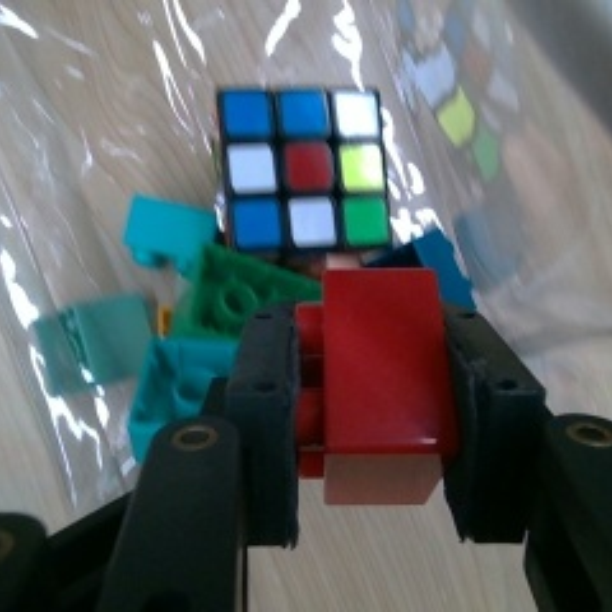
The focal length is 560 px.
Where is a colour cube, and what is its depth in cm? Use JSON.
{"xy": [302, 146], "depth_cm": 18.5}
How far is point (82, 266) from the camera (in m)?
0.225
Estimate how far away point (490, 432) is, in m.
0.072
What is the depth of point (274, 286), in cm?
18.2
